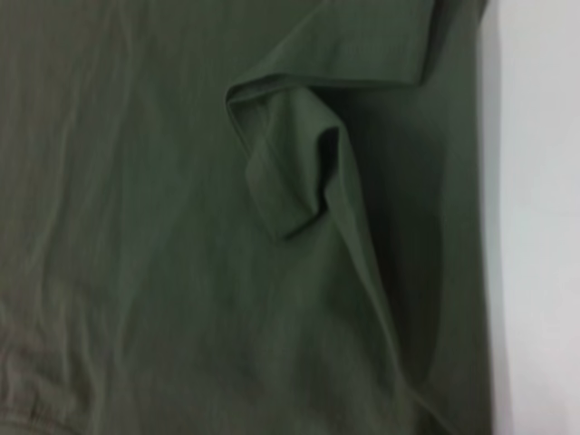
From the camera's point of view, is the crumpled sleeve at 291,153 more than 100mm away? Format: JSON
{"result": true}
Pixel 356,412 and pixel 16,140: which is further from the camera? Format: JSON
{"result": "pixel 16,140"}
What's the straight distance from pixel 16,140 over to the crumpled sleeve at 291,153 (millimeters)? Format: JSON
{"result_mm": 219}
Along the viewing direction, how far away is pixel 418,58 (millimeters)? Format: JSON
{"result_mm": 237}
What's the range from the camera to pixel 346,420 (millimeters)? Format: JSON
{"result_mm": 221}
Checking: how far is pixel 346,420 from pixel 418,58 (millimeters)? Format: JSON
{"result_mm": 154}
